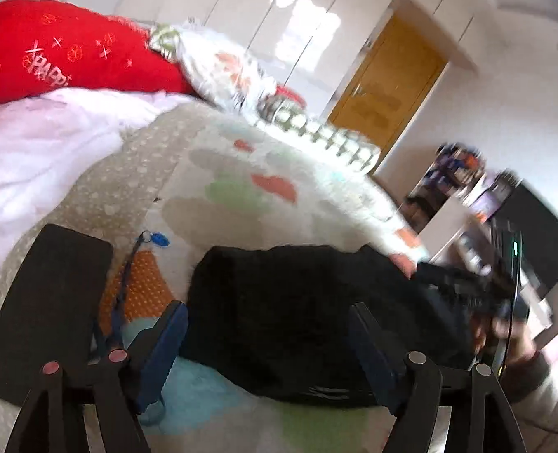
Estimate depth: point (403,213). 238.4 cm
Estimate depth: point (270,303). 21.6 cm
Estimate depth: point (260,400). 15.8 cm
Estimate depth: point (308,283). 25.3 cm
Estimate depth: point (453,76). 229.4 cm
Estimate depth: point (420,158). 263.1 cm
